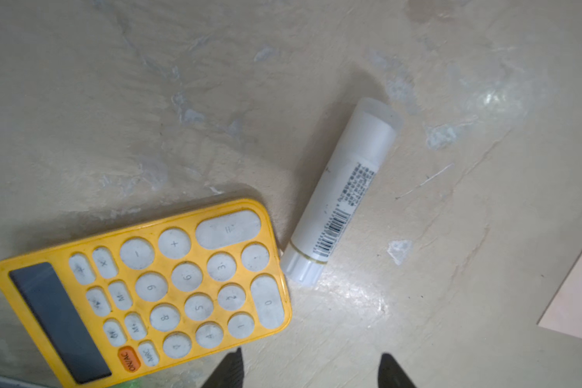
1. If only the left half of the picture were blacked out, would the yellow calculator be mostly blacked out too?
yes
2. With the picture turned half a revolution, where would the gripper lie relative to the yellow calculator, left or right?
left
